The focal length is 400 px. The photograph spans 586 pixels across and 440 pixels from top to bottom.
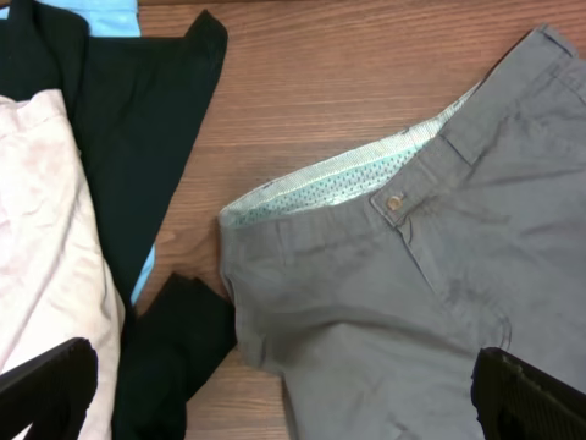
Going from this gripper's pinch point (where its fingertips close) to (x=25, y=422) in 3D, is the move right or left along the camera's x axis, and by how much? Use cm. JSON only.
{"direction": "left", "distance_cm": 4.6}

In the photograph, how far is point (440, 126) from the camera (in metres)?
0.433

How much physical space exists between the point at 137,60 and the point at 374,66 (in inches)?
10.07

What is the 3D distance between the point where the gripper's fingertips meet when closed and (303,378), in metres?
0.325

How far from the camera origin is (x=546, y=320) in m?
0.415

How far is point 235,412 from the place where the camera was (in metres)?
0.400

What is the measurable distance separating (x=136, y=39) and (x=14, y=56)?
0.389 feet

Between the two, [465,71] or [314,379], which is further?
[465,71]

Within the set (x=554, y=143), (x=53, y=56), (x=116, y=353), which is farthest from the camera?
(x=554, y=143)

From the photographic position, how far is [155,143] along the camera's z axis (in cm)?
41.3

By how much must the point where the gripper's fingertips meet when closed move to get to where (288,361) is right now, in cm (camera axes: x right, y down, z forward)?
(-0.2, 10.9, 30.6)

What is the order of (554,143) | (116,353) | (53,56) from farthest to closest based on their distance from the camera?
1. (554,143)
2. (53,56)
3. (116,353)

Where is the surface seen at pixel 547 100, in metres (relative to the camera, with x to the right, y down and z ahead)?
(0.281, -0.132, 0.439)

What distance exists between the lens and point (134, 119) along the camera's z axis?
0.411 m

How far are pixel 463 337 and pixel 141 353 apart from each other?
32.2 cm

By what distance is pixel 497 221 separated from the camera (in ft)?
1.393

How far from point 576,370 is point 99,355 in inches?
18.62

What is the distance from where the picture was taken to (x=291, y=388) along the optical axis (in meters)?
0.394

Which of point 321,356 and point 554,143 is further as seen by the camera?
point 554,143

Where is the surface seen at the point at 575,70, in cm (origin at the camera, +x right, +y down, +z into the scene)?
(31.5, -16.7, 44.3)

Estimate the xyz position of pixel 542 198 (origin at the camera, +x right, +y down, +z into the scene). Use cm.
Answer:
(26.9, -2.3, 42.8)

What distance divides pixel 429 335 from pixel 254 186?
0.240 m

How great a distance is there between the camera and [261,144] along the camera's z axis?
42.8 centimetres

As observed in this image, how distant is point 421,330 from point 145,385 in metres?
0.278

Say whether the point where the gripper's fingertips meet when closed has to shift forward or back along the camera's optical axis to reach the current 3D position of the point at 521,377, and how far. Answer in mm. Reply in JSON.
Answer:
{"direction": "back", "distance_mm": 18}

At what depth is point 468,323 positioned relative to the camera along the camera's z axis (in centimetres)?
41.3

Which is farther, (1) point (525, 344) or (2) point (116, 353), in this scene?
(1) point (525, 344)
